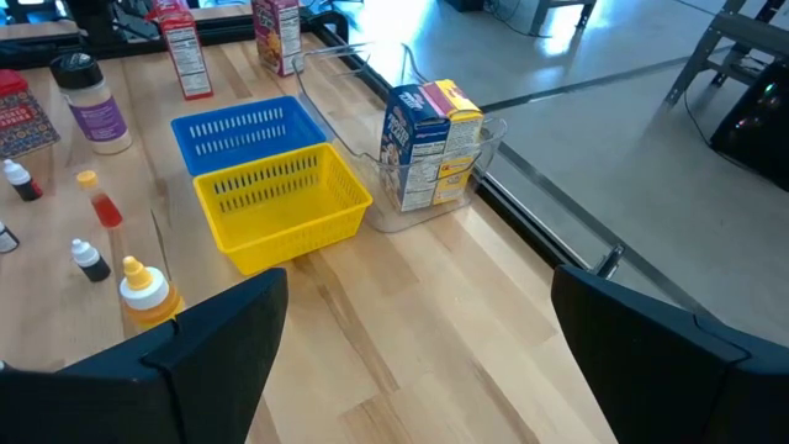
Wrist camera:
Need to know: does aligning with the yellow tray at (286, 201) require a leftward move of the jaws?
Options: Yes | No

Yes

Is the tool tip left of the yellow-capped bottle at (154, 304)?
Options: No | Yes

No

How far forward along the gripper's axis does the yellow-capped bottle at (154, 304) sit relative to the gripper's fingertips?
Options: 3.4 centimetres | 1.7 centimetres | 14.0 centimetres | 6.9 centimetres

14.0 centimetres

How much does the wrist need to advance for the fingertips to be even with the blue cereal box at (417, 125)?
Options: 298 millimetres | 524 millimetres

298 millimetres

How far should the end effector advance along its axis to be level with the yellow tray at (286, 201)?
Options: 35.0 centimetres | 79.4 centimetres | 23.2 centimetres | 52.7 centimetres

35.0 centimetres

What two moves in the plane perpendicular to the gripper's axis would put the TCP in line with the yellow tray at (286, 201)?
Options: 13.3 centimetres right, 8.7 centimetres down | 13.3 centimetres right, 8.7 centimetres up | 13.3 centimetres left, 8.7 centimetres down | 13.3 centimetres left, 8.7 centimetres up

13.3 centimetres left, 8.7 centimetres down

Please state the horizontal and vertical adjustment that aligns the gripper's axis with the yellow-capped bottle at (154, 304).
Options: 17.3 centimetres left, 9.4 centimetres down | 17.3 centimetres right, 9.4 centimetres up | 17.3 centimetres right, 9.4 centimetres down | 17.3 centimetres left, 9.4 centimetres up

17.3 centimetres left, 9.4 centimetres down

